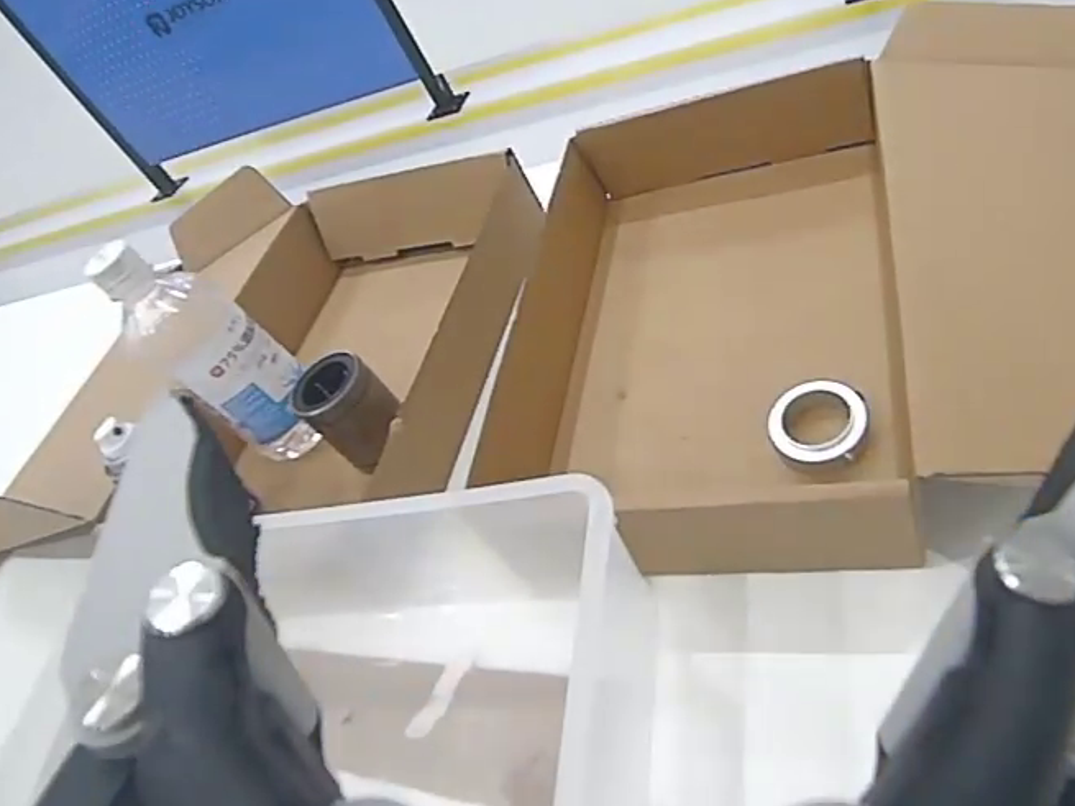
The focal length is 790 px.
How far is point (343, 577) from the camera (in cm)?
44.2
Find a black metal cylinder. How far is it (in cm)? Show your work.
Pixel: (342, 398)
Opposite edges: (324, 437), (377, 376)
Size in the image = √((377 − 324)² + (437 − 376)²) = 81 px
Real size ≈ 4.9 cm
Depth = focal length × real size / size in the image = 790 × 4.9 / 81 = 47.8 cm
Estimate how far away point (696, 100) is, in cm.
54.2
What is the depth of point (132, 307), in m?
0.465
